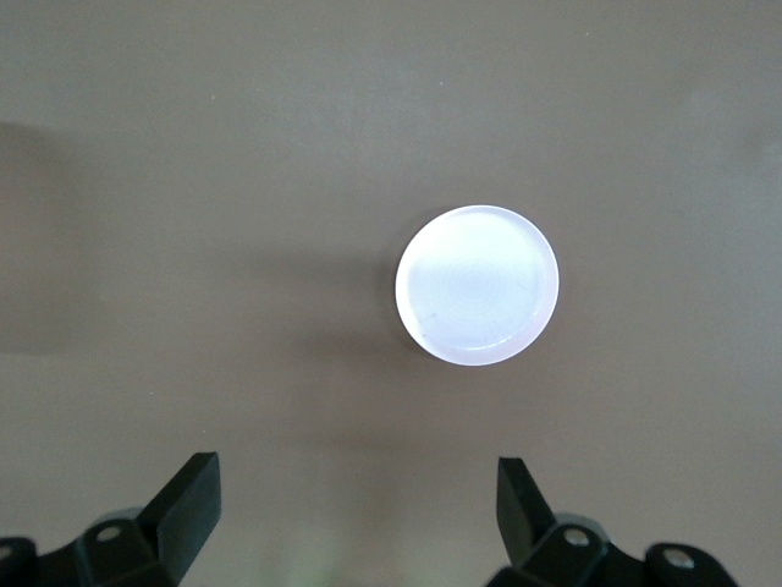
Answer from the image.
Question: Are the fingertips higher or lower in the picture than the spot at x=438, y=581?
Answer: In the picture, the fingertips appear higher than the spot at x=438, y=581.

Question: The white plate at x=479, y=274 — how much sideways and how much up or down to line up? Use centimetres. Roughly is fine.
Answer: Depth aside, aligning with the white plate needs a move of 11 centimeters to the right and 4 centimeters up.

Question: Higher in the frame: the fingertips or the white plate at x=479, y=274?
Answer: The white plate at x=479, y=274 is higher in the frame.

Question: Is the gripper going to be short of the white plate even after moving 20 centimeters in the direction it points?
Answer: yep

